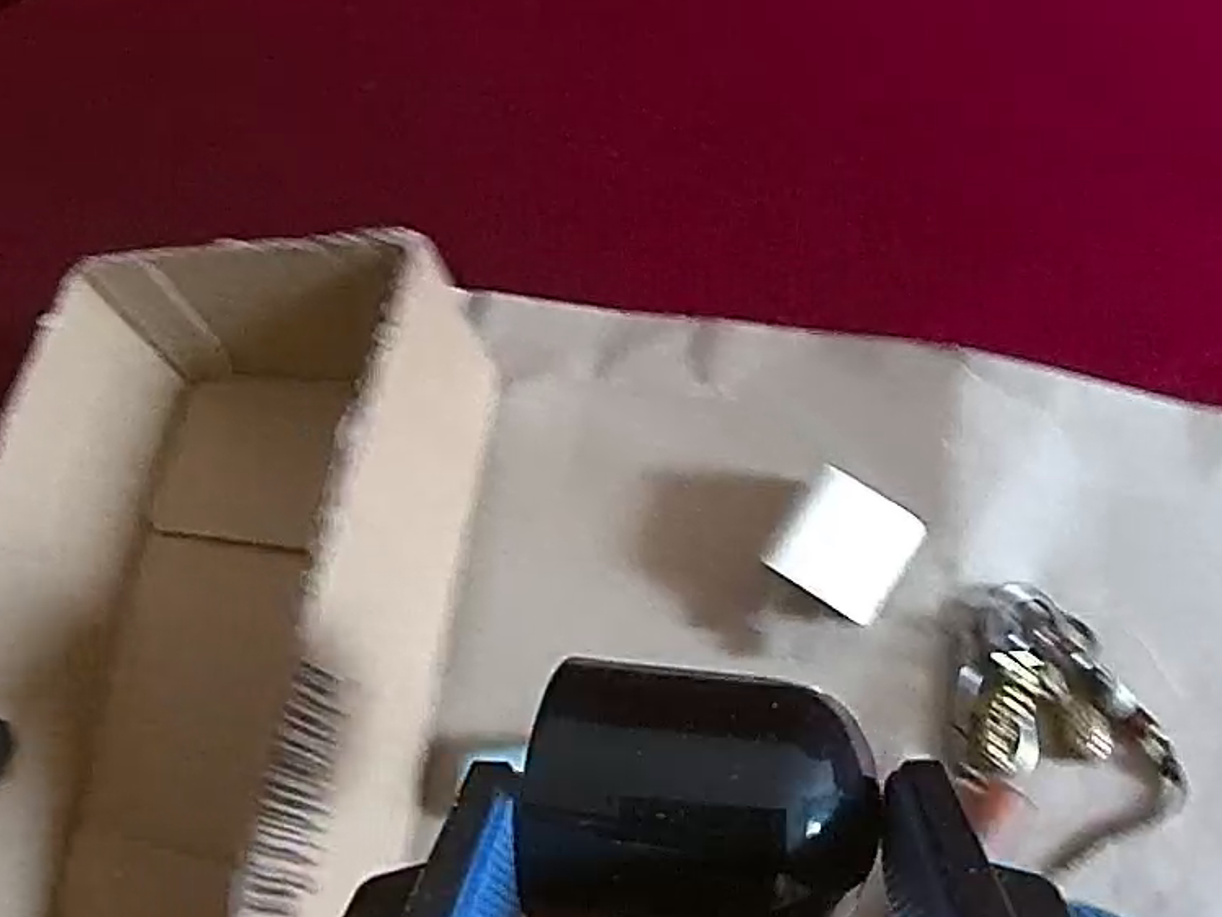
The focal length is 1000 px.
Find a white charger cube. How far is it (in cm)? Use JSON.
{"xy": [844, 545], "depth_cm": 23.8}
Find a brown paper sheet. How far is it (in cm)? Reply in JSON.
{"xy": [1219, 540], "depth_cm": 25.0}
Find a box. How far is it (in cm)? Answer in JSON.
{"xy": [208, 573], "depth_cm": 26.5}
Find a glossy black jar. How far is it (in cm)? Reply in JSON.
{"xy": [695, 784], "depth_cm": 10.8}
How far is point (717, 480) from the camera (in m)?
0.270
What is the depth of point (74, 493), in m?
0.242
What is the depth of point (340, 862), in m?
0.192
